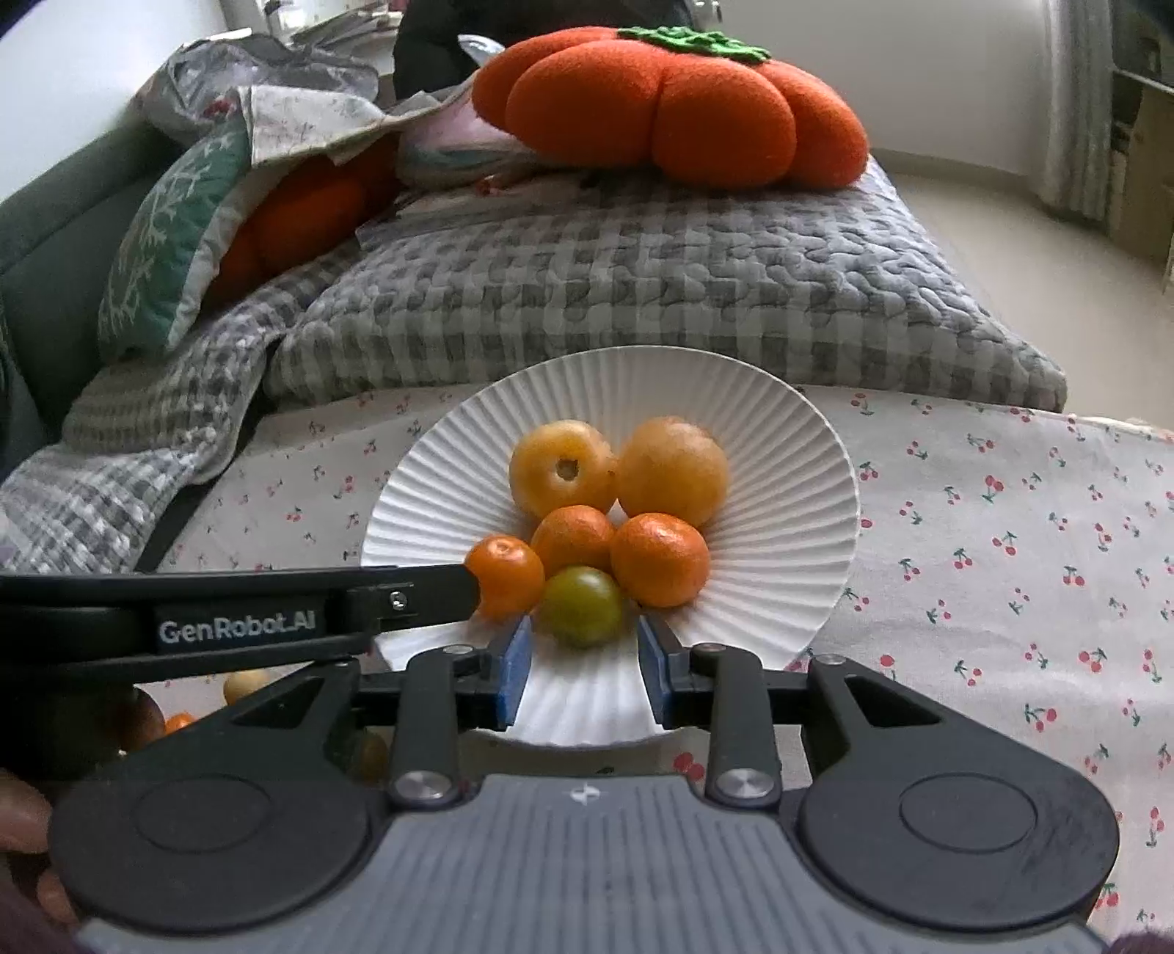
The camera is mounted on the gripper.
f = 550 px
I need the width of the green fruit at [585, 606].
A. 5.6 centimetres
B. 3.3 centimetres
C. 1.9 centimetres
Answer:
B
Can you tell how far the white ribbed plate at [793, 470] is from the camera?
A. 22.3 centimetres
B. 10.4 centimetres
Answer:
A
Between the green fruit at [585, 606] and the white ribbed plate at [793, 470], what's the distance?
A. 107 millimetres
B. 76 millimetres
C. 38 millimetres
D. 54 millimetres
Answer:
A
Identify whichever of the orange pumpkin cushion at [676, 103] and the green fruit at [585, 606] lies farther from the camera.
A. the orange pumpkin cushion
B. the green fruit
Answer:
A
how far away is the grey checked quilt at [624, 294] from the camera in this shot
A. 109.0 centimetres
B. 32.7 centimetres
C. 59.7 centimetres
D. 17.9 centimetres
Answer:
B
